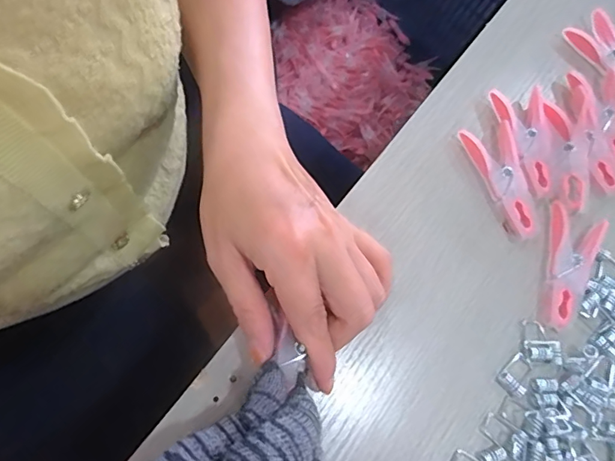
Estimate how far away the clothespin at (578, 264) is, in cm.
30.1
